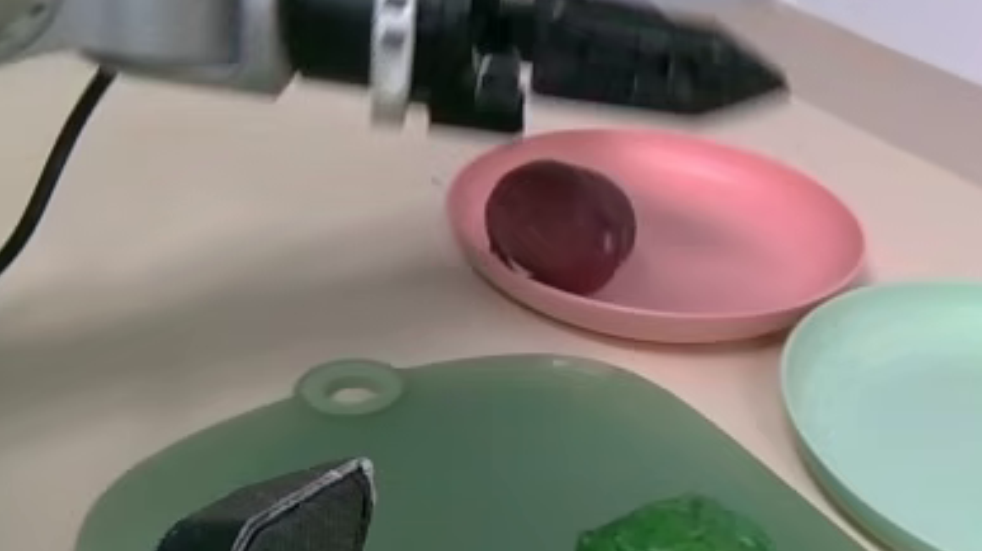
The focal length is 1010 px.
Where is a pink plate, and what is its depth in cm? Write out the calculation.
Location: (744, 239)
Edge pixels: (446, 202), (859, 271)
Size in pixels = sqrt((859 - 446)^2 + (271 - 202)^2) = 419 px
Real size: about 19.1 cm
Distance from the camera = focal length * real size / size in pixels = 1010 * 19.1 / 419 = 46.0 cm
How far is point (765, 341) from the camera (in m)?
0.42
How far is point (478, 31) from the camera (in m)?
0.30
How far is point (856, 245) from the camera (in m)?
0.47
